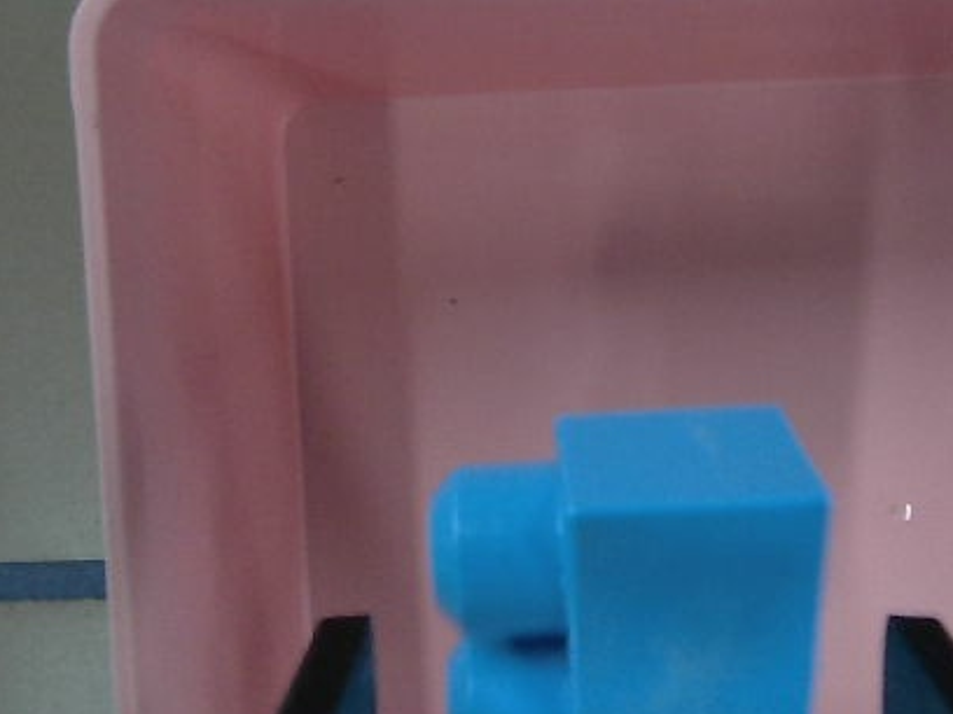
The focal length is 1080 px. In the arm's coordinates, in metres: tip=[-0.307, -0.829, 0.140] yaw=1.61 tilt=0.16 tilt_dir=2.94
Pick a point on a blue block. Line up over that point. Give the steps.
Blue block: at (631, 584)
Going straight down, the gripper lands at: (628, 610)
Offset right in the picture ~ 0.001 m
Offset up in the picture ~ 0.004 m
Picture right, in the arm's axes = (cos(yaw), sin(yaw)) = (cos(1.61), sin(1.61)) = (-0.039, 0.999)
Picture up, in the arm's axes = (-sin(yaw), cos(yaw)) = (-0.999, -0.039)
Move = offset right * picture right + offset up * picture up = 0.001 * (-0.039, 0.999) + 0.004 * (-0.999, -0.039) = (-0.004, 0.001) m
Goal = tip + move = (-0.307, -0.829) + (-0.004, 0.001) = (-0.311, -0.828) m
Distance to move = sqrt((-0.004)**2 + 0.001**2) = 0.004 m
Lined up before moving (within 0.02 m)? 0.004 < 0.02, so yes
